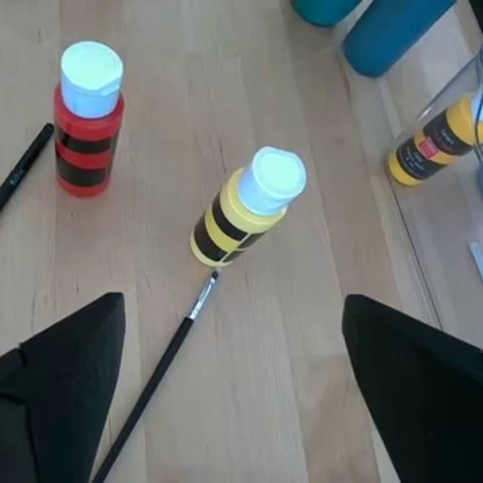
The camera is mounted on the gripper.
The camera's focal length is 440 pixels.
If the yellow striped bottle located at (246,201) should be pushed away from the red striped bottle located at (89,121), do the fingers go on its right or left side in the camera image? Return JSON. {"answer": "left"}
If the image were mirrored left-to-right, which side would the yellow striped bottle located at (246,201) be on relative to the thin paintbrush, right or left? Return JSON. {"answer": "left"}
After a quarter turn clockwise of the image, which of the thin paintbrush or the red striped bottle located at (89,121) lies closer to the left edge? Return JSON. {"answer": "the thin paintbrush"}
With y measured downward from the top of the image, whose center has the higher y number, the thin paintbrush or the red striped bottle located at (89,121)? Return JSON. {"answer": "the thin paintbrush"}
